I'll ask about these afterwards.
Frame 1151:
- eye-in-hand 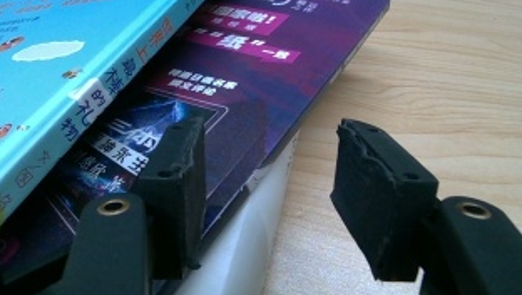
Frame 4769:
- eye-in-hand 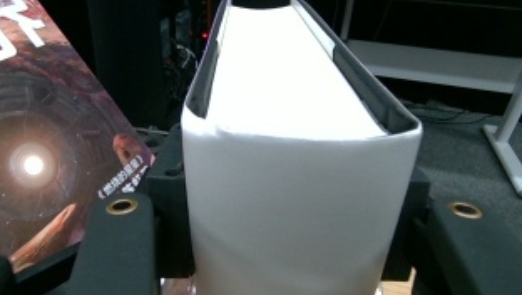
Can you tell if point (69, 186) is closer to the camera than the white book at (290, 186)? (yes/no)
No
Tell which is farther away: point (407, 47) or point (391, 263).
point (407, 47)
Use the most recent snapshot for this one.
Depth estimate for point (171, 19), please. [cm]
157
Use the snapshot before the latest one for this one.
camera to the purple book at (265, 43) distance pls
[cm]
17
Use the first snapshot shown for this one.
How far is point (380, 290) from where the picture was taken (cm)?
14
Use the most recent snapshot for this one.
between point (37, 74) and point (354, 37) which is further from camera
point (354, 37)
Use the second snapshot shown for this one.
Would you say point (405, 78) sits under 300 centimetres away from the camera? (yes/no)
Yes
